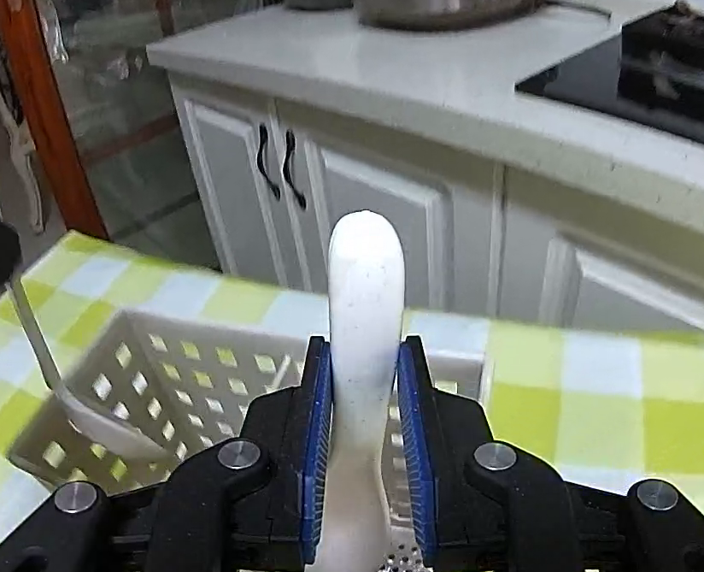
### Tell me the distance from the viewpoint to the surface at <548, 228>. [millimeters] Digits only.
489

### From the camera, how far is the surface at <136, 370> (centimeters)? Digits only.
21.2

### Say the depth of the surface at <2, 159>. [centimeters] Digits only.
298.8

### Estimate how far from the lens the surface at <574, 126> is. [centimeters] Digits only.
41.6

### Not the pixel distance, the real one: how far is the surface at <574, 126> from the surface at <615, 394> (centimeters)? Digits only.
23.5

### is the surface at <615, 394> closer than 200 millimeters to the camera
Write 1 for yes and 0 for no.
0

